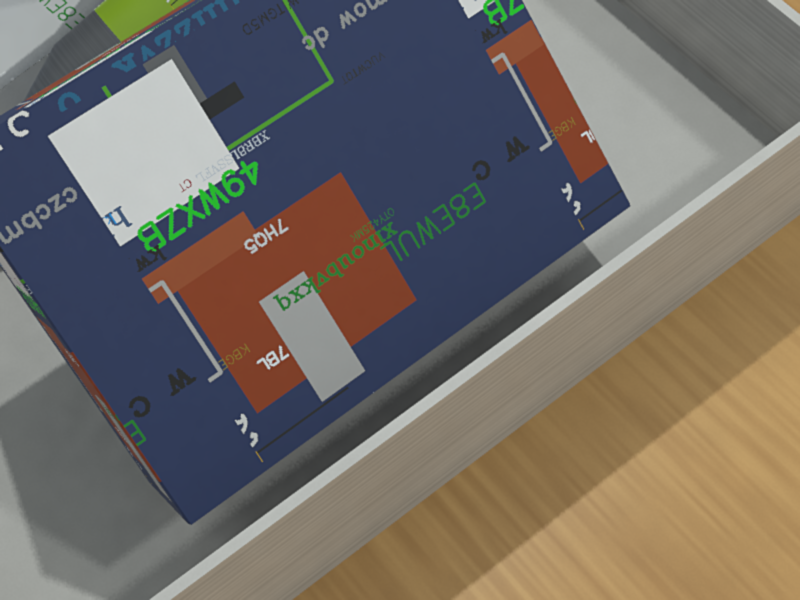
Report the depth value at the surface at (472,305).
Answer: Around 21.2 in.
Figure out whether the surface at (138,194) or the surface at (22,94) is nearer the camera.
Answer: The closer one is the surface at (138,194).
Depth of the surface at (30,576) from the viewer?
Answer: Its depth is about 21.9 in.
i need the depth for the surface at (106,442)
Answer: 22.9 in.
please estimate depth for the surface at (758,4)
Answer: Approximately 23.1 in.
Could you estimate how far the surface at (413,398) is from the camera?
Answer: About 22.9 in.
